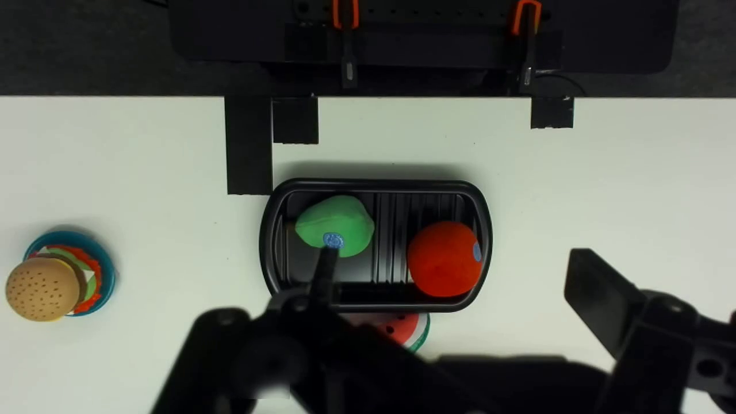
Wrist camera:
The width across the green plush toy seen at (336, 222) works out to 72 millimetres.
To fit around the orange plush toy seen at (443, 256), the fingers should spread 77 millimetres.
Measured point to point, the black tray seen at (407, 204) and the green plush toy seen at (336, 222) are 98 millimetres apart.
